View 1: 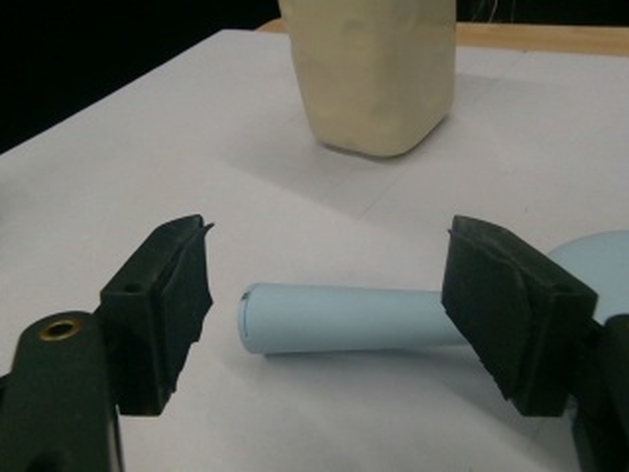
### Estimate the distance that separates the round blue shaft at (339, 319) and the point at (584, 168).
6.5 inches

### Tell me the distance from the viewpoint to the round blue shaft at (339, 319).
6.4 inches

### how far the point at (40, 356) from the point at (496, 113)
11.6 inches

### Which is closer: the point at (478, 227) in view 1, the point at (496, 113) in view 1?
The point at (478, 227) in view 1

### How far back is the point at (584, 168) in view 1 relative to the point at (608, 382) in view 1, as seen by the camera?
6.6 inches

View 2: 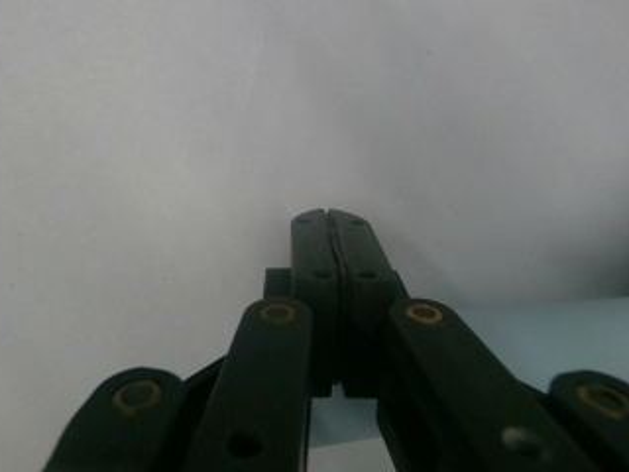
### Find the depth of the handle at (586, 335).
3.8 inches

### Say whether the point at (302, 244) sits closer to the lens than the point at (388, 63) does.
Yes

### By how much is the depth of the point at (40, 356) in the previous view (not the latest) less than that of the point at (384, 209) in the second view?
2.5 inches

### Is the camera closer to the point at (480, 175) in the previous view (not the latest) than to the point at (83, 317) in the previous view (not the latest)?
No

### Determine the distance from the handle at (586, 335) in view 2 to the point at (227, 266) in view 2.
3.6 inches

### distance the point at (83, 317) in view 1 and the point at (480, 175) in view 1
8.8 inches

